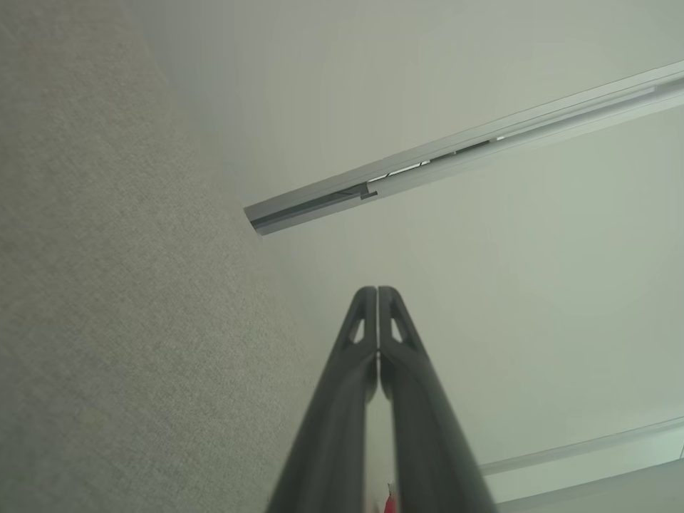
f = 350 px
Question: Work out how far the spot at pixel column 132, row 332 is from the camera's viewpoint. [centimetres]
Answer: 20.3

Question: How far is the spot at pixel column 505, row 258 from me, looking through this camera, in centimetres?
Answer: 74.8

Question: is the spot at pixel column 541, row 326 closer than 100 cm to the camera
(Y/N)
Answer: Y

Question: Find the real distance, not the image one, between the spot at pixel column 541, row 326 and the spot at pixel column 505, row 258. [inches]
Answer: 8.8

